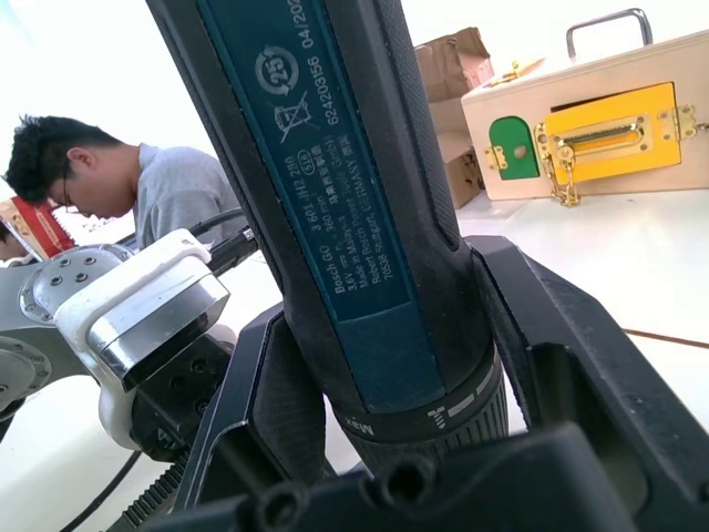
How far off is the spot at [127, 398] from whoever took this picture?
A: 33 centimetres
B: 16 centimetres
C: 7 centimetres
D: 3 centimetres
B
Calculate the distance from the spot at [555, 147] to the person at pixel [122, 188].
A: 399 centimetres
B: 184 centimetres
C: 85 centimetres
C
In this photo, does the person at pixel [122, 188] lie less than 50 centimetres from the point the shot was taken from?
A: Yes
B: No
B
